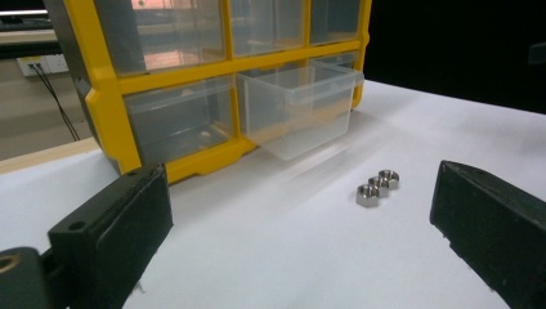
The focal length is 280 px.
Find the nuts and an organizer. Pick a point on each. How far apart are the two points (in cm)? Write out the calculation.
Nuts: pixel (377, 186), depth: about 28.6 cm
Organizer: pixel (192, 76), depth: about 28.1 cm
Difference in the image plane: about 21.9 cm
Depth difference = 28.6 - 28.1 = 0.5 cm
Straight-line distance = sqrt(difference in the image plane^2 + depth difference^2) = sqrt(21.9^2 + 0.5^2) = 21.9 cm
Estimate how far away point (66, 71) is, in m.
1.091
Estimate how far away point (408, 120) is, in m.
0.462
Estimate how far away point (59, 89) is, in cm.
110.0
